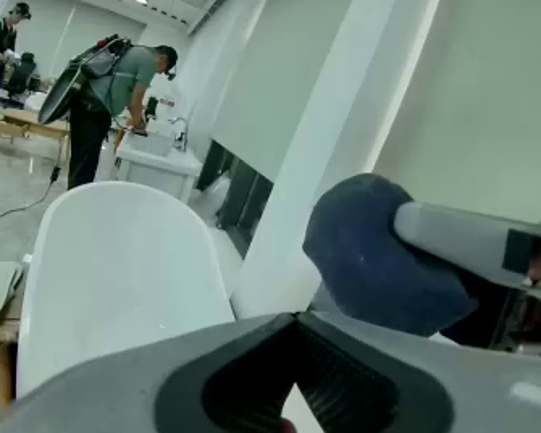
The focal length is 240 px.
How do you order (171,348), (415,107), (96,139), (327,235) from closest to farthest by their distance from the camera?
1. (171,348)
2. (327,235)
3. (415,107)
4. (96,139)

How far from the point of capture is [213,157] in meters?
2.225

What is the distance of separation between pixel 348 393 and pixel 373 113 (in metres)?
0.711

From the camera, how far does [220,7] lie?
2.618 metres

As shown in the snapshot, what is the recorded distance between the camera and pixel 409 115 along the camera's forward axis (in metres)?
0.613

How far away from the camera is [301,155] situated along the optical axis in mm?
737

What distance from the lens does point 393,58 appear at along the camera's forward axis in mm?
562

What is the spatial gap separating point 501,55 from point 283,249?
2.763 ft

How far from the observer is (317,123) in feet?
2.274

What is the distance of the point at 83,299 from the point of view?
970 mm

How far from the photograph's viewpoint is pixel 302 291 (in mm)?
851

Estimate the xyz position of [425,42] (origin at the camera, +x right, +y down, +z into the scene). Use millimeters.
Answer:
(484, -553, 570)

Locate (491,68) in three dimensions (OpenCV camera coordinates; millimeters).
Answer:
(565, -379, 412)

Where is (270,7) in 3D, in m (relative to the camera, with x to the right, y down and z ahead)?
(-0.044, -1.833, 1.715)

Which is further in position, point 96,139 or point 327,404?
point 96,139

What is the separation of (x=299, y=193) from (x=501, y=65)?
673 mm

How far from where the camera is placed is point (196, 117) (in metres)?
2.081

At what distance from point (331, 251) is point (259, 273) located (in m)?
0.728

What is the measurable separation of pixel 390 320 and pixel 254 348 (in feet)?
0.269

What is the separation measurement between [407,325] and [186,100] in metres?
2.863

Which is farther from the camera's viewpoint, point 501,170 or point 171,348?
point 501,170

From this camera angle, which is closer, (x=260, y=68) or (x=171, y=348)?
(x=171, y=348)

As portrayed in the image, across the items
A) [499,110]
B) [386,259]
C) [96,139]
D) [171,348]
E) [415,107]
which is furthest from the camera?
[96,139]
